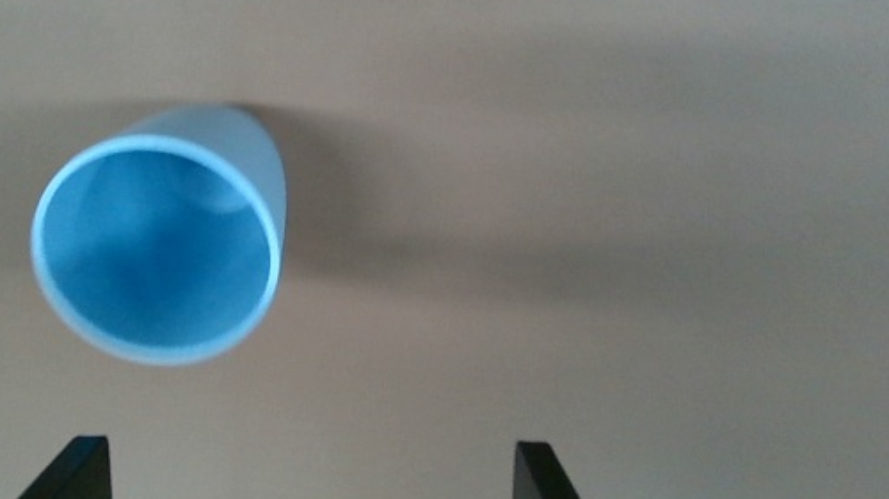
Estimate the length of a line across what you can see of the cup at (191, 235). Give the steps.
True size: about 7.9 cm
Opposite edges: (31, 235), (283, 235)
Apparent size = 283 - 31 = 252 px
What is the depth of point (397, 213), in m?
0.322
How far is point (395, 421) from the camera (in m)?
0.359
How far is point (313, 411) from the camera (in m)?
0.358
